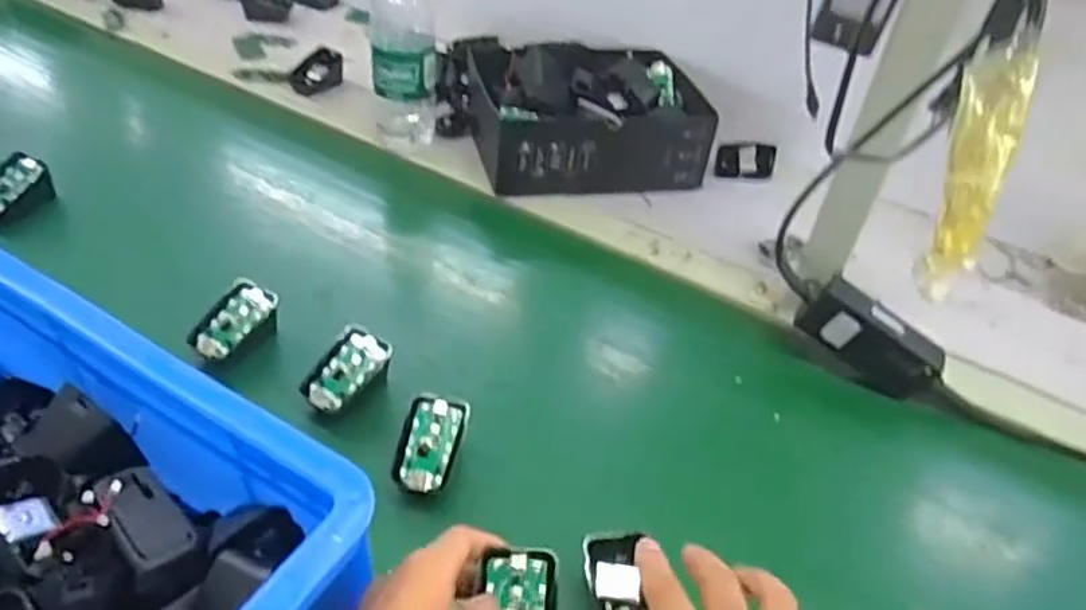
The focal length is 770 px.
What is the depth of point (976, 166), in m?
0.215
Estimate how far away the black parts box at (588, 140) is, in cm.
87.9
